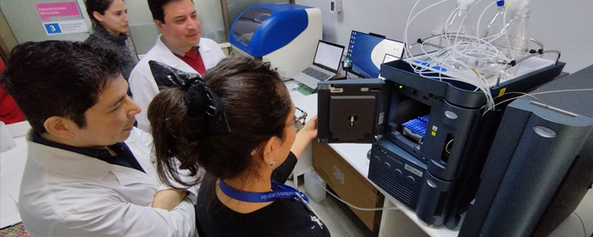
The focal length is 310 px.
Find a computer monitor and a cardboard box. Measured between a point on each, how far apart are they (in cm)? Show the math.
Computer monitor: pixel (371, 52), depth ≈ 143.2 cm
Cardboard box: pixel (348, 184), depth ≈ 142.2 cm
Difference across the image ≈ 61.4 cm
Depth difference = 143.2 - 142.2 = 1.0 cm
Straight-line distance = √(difference across the image² + depth difference²) = √(61.4² + 1.0²) = 61.4 cm
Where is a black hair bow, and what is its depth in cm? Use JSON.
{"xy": [194, 96], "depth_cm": 59.8}
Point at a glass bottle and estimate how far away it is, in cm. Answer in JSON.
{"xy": [515, 37], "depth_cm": 85.8}
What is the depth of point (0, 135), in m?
1.279
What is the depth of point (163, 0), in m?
1.150
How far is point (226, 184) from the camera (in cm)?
71.5
